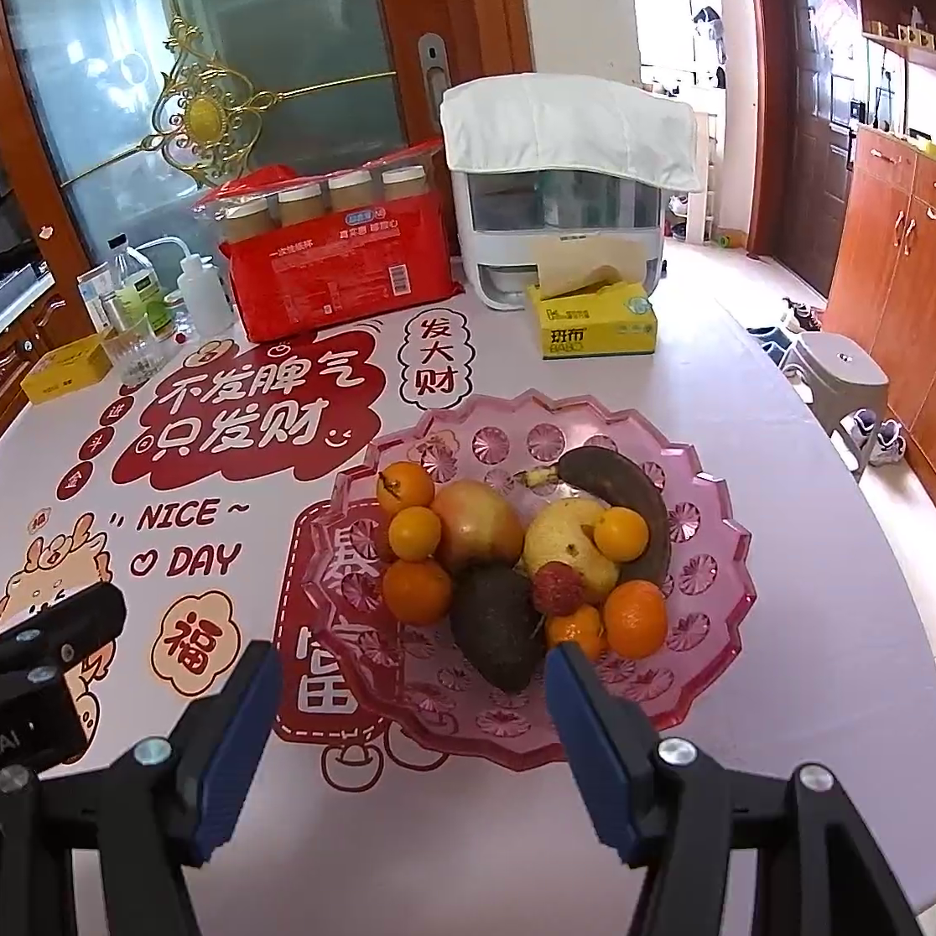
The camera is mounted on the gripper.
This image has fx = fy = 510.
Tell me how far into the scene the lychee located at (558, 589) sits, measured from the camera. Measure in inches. 10.6
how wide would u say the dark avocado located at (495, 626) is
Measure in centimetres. 5.1
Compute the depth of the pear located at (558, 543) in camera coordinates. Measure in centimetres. 29.9
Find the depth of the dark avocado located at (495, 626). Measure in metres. 0.281
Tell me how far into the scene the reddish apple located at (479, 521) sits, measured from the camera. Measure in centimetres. 31.4
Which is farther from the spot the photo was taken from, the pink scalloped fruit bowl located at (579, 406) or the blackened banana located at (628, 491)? pink scalloped fruit bowl
